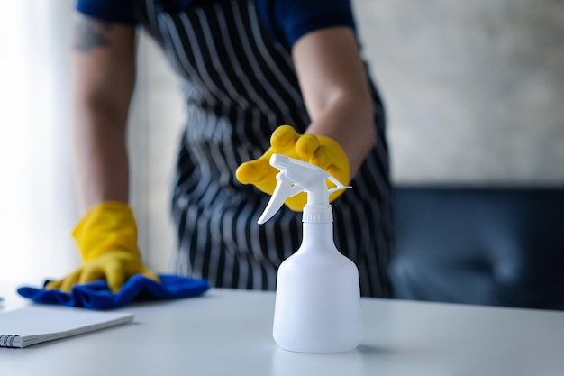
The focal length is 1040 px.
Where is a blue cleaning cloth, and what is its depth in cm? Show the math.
Pixel: (123, 296)
Edges: (22, 296), (208, 285)
Span in pixels = √((208 - 22)² + (296 - 285)²) = 186 px
Real span ≈ 26.6 cm
Depth = focal length × real span / span in pixels = 1040 × 26.6 / 186 = 148.7 cm
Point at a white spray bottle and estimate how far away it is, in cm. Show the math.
Pixel: (314, 270)
Edges: (298, 160), (323, 351)
Span in pixels = √((323 - 298)² + (351 - 160)²) = 193 px
Real span ≈ 21.6 cm
Depth = focal length × real span / span in pixels = 1040 × 21.6 / 193 = 116.4 cm
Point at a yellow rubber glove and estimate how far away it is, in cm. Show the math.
Pixel: (106, 248)
Edges: (68, 291), (126, 204)
Span in pixels = √((126 - 68)² + (291 - 204)²) = 105 px
Real span ≈ 16.7 cm
Depth = focal length × real span / span in pixels = 1040 × 16.7 / 105 = 165.4 cm
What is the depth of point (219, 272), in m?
2.02
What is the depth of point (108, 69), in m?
1.96
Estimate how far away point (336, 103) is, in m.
1.56
